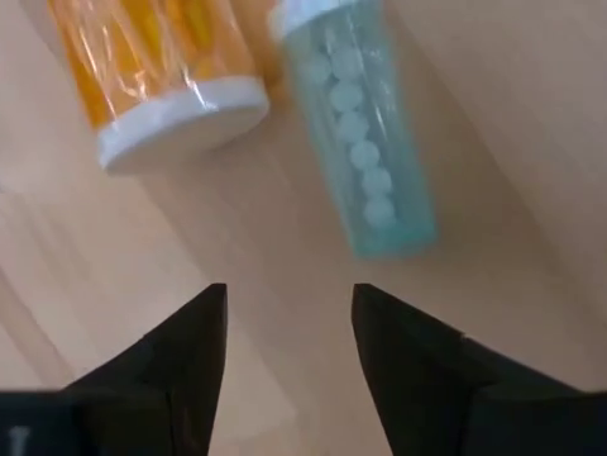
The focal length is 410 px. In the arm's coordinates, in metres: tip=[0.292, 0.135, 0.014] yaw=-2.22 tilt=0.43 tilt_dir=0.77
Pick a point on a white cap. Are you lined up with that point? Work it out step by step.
White cap: at (185, 122)
Where the gripper would land: (326, 265)
Offset right in the image ≈ -0.022 m
Offset up in the image ≈ 0.046 m
Image right, in the arm's axes = (cos(yaw), sin(yaw)) = (cos(-2.22), sin(-2.22)) = (-0.605, -0.797)
Image up, in the arm's axes = (-sin(yaw), cos(yaw)) = (0.797, -0.605)
Move = offset right · image right + offset up · image up = -0.022 · (-0.605, -0.797) + 0.046 · (0.797, -0.605) = (0.050, -0.010) m
New position = tip + move = (0.292, 0.135) + (0.050, -0.010) = (0.342, 0.125) m
Length of the move = √(0.050² + (-0.010)²) = 0.051 m
Lined up (within 0.02 m)? 0.051 ≥ 0.02, so no
